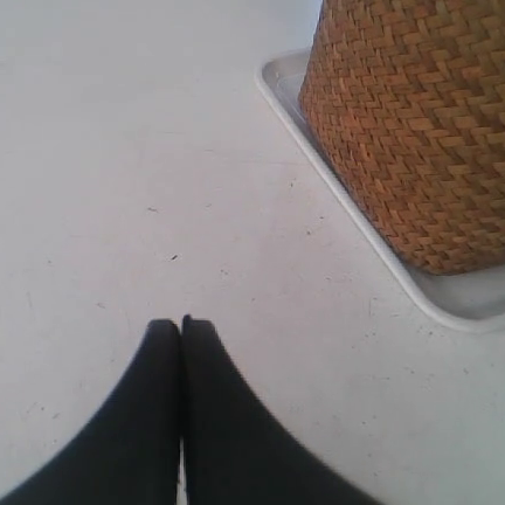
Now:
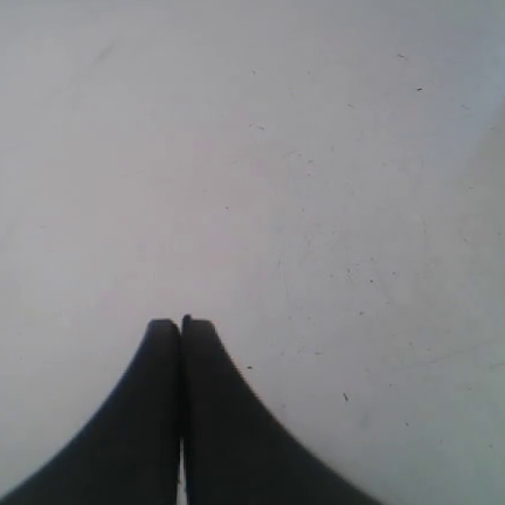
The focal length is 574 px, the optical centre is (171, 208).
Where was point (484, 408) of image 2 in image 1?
out of view
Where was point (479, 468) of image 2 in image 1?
out of view
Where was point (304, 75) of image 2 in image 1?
[42, 268]
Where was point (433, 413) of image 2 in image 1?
out of view
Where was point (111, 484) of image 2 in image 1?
on the gripper
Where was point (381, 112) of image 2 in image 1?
[131, 308]
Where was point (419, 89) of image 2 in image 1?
[169, 259]
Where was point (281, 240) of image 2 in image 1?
out of view
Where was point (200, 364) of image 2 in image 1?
on the gripper
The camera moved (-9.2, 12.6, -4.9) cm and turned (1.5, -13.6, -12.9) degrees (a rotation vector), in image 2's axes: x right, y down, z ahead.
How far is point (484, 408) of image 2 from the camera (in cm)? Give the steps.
In image 1: out of view, so can't triangulate
Estimated depth: about 22.5 cm
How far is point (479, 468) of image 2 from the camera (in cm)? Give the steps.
In image 1: out of view, so can't triangulate
Estimated depth: about 20.9 cm
